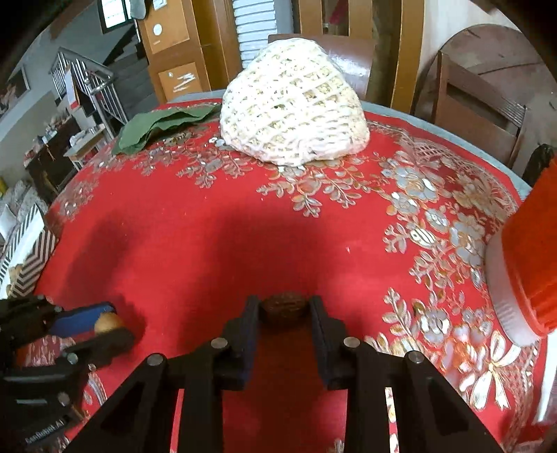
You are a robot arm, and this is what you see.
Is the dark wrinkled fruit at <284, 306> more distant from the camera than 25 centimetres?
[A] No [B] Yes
A

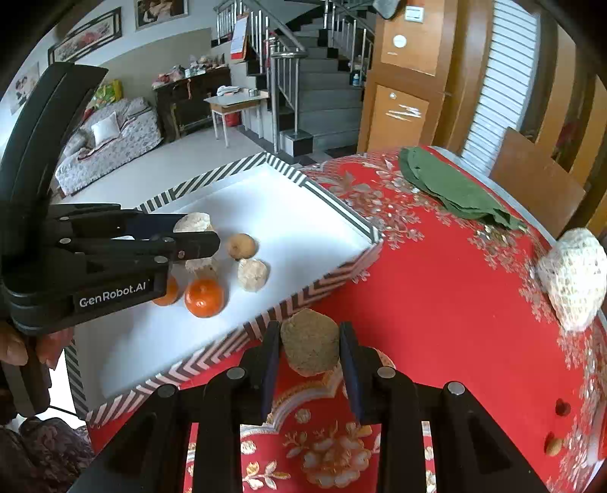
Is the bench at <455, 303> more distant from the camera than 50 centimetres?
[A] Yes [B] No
B

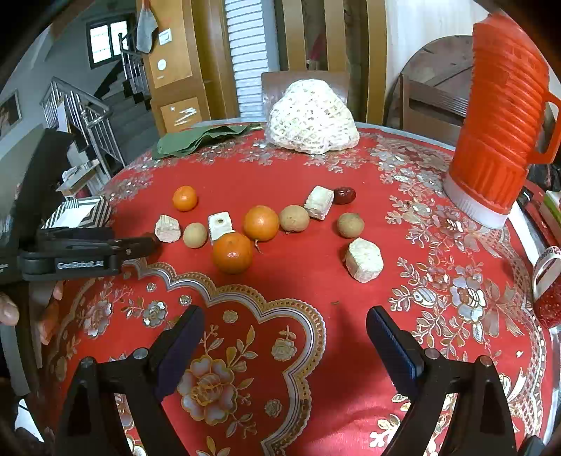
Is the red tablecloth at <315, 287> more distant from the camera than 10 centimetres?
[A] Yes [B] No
A

